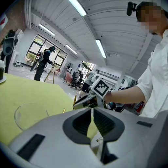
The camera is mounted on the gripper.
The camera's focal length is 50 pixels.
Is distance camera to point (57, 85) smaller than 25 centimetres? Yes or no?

no

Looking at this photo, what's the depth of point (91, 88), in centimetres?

19.4 centimetres

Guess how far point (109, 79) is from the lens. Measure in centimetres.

324.9 centimetres

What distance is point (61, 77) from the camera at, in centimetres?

440.3 centimetres

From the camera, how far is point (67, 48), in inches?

151.3 inches

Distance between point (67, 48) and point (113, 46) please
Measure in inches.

154.7 inches

